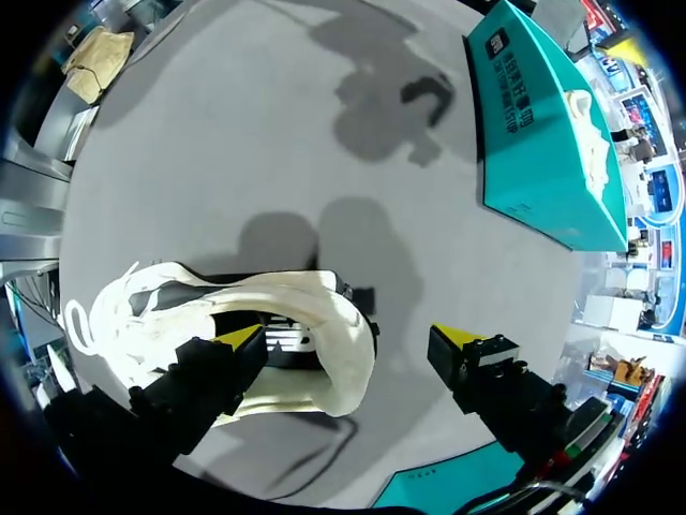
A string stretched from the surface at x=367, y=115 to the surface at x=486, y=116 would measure 17.4 cm.
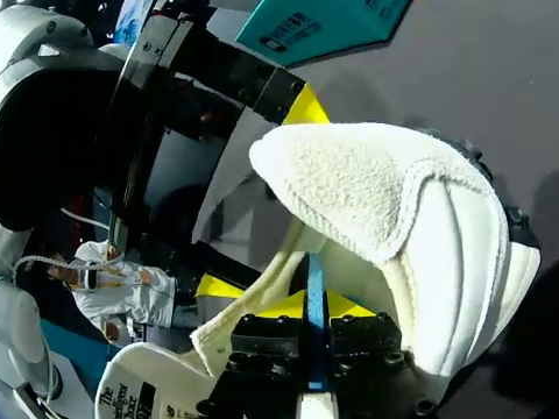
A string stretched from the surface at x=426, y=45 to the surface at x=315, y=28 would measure 16.6 cm.
